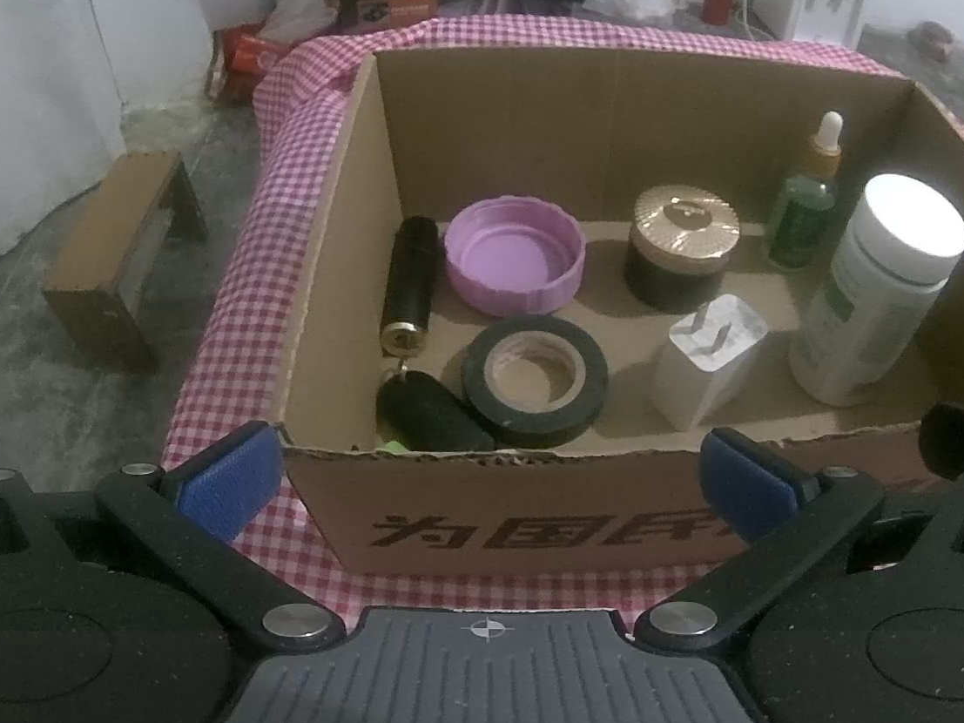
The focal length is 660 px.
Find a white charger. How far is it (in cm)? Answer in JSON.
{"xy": [708, 354], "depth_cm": 25.0}
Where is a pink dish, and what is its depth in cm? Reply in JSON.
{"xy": [515, 252], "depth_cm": 34.1}
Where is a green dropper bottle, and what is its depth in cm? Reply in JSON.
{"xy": [805, 201], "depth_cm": 31.4}
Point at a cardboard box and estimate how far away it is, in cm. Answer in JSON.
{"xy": [442, 130], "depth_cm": 32.7}
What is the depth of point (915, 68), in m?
1.510
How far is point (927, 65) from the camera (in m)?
1.536
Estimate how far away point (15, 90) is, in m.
0.880
